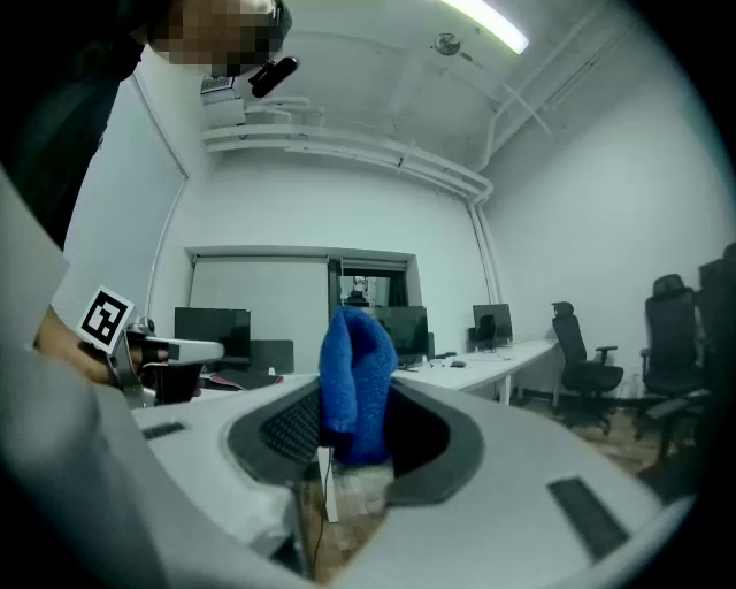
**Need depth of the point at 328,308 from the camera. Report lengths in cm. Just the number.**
151.9

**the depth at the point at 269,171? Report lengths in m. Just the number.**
1.477

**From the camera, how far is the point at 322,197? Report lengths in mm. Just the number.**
1556

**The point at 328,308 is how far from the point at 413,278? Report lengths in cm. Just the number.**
89.8

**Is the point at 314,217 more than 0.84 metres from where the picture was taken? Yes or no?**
Yes

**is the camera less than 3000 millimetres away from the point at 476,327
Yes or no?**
Yes

